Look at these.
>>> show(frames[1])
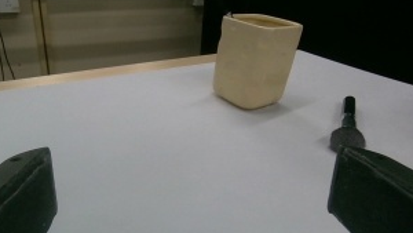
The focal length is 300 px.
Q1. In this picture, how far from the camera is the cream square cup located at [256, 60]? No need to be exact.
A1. 36 cm.

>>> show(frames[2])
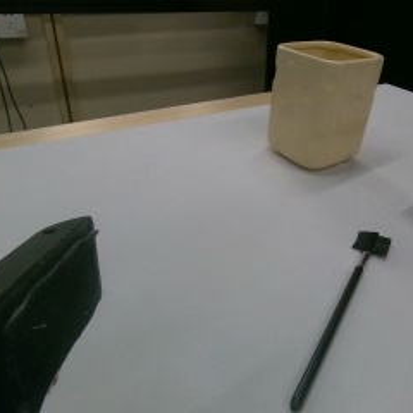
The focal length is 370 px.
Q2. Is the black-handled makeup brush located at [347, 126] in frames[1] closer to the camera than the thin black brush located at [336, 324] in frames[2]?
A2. No.

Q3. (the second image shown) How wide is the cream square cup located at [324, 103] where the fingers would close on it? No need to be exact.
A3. 10 cm.

